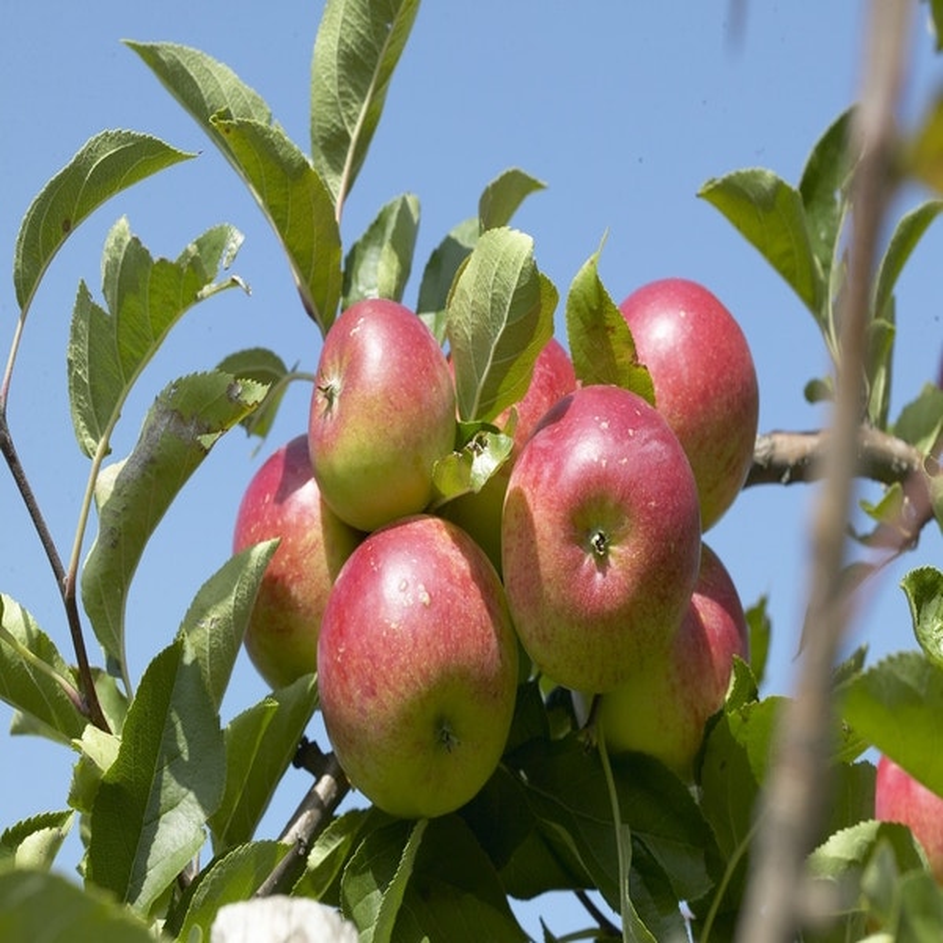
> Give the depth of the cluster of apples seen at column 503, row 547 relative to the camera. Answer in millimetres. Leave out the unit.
603
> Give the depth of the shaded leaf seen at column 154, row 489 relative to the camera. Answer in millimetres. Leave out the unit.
642
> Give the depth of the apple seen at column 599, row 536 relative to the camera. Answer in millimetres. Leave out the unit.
587
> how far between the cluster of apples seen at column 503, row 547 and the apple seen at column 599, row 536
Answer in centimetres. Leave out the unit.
3.0
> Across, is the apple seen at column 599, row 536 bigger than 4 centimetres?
Yes
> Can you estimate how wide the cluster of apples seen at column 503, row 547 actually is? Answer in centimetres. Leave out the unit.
15.0
